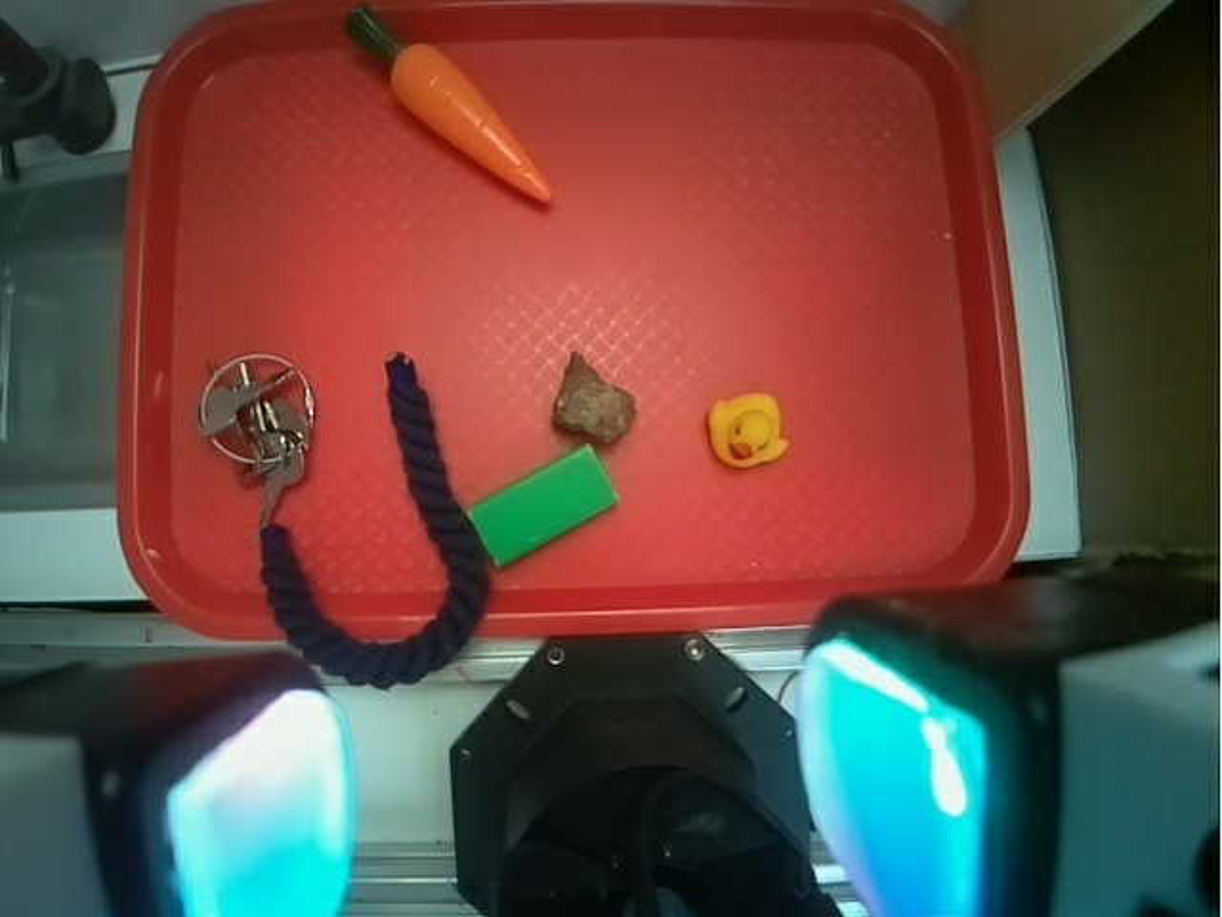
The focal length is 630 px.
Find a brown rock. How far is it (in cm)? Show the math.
Position in the image: (594, 402)
Edge pixels: (560, 389), (637, 417)
Apparent size = sqrt((637 - 560)**2 + (417 - 389)**2) = 82 px
Physical size ~ 3.7 cm
Depth = focal length * physical size / apparent size = 630 * 3.7 / 82 = 28.4 cm
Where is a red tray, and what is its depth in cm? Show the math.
Position in the image: (955, 287)
Edge pixels: (125, 319), (1012, 319)
Apparent size = 1012 - 125 = 887 px
Physical size ~ 41.9 cm
Depth = focal length * physical size / apparent size = 630 * 41.9 / 887 = 29.8 cm
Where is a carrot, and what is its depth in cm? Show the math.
Position in the image: (468, 106)
Edge pixels: (429, 126), (471, 84)
Apparent size = sqrt((471 - 429)**2 + (126 - 84)**2) = 59 px
Physical size ~ 2.7 cm
Depth = focal length * physical size / apparent size = 630 * 2.7 / 59 = 28.8 cm
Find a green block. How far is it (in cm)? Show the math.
Position in the image: (545, 507)
Edge pixels: (482, 540), (606, 471)
Apparent size = sqrt((606 - 482)**2 + (540 - 471)**2) = 142 px
Physical size ~ 6.3 cm
Depth = focal length * physical size / apparent size = 630 * 6.3 / 142 = 28.0 cm
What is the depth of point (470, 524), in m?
0.29
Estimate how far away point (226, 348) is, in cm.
29.4
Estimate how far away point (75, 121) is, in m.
0.29
